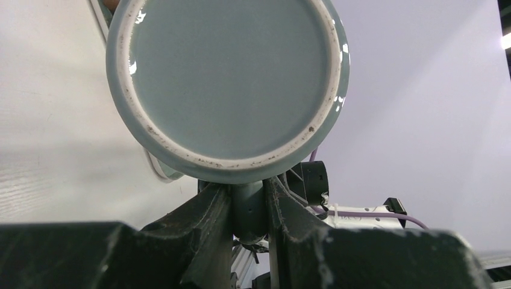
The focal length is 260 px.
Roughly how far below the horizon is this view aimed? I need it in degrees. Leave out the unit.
11
